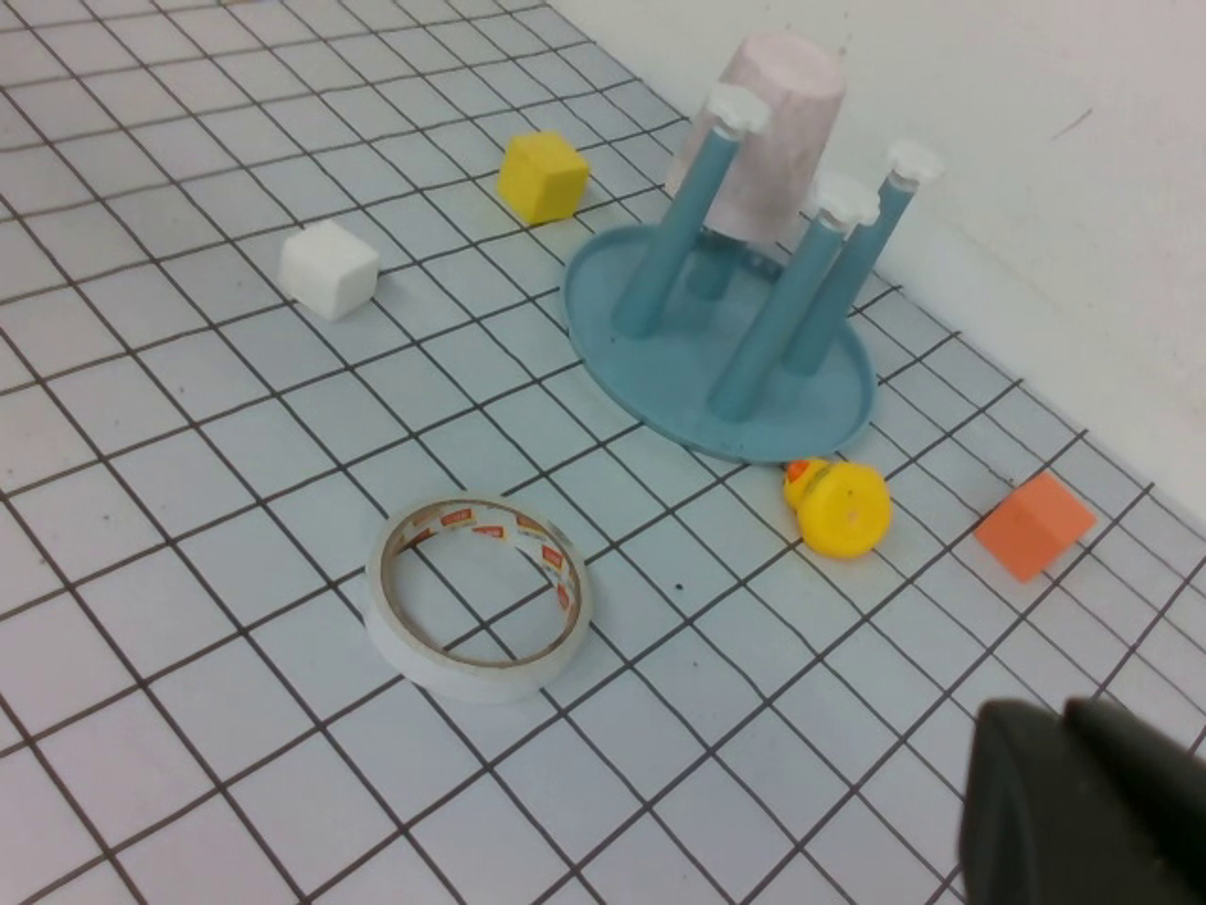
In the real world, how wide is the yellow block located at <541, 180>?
4.8 cm

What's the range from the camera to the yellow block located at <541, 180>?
65.0 cm

